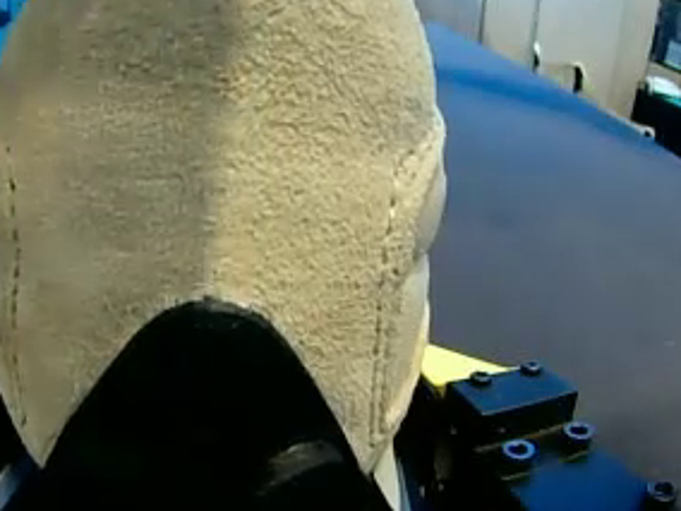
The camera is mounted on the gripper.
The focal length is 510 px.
Q1. what depth is the point at [68, 149] at
(Unit: cm)
A1. ~5.4 centimeters.

Q2. If I'm looking through this camera, how far away is the point at [442, 262], in cm?
A2. ~21.7 centimeters.

Q3. What distance separates the point at [528, 25] from the camera, in cm?
A3. ~203.1 centimeters.

Q4. Judging from the image, how far is the point at [540, 125] from the point at [557, 291], in cm?
A4. ~25.8 centimeters.

Q5. Say how far the point at [528, 25] is from the point at [538, 502]. (Unit: cm)
A5. ~237.8 centimeters.

Q6. How far from the point at [68, 149] is the point at [404, 61], in cm?
A6. ~4.6 centimeters.

